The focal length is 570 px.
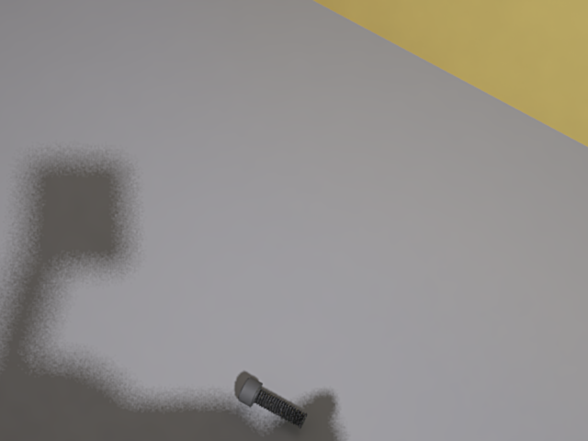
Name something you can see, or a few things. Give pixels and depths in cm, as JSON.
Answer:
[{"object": "bolt", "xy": [269, 402], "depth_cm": 19.9}]

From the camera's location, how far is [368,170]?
0.291 m

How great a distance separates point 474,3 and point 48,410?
0.586 m

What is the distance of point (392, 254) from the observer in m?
0.256

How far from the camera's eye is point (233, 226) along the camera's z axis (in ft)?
0.843

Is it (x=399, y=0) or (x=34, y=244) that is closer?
(x=34, y=244)

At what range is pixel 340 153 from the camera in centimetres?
29.7

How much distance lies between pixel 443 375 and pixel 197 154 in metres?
0.154

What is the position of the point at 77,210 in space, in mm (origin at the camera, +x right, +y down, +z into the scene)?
(-97, -4, 253)

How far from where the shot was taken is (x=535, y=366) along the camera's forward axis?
228 mm

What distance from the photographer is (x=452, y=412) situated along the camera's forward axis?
0.211m

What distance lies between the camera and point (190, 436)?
0.194 meters

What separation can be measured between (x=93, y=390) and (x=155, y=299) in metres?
0.043

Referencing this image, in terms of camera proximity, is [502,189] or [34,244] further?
[502,189]

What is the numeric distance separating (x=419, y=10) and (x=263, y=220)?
1.629 feet

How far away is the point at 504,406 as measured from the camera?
0.215 meters

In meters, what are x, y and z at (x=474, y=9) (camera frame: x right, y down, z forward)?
(0.193, -0.226, 0.620)
